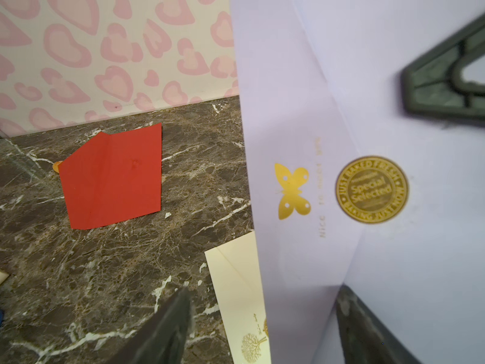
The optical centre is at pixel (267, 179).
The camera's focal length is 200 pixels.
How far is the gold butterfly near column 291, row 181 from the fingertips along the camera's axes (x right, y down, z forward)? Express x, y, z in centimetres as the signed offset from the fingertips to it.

1.2, -5.0, -1.1

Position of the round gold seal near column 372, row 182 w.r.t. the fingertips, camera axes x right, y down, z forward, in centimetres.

4.1, -5.0, -1.9

